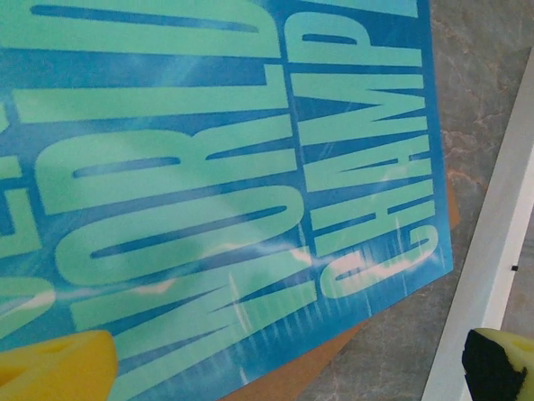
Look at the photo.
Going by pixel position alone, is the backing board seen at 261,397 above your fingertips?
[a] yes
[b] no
b
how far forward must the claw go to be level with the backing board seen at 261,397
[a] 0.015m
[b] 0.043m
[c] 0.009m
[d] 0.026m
b
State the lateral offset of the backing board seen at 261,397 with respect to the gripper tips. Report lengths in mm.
12mm left
